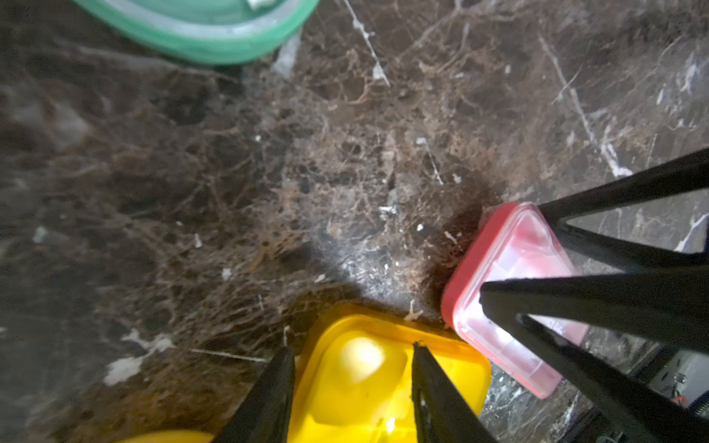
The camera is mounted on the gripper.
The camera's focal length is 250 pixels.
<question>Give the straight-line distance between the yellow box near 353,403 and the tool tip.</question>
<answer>1.3 cm.</answer>
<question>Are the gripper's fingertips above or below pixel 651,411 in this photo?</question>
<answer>Above.</answer>
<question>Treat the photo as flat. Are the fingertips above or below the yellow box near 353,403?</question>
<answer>Above.</answer>
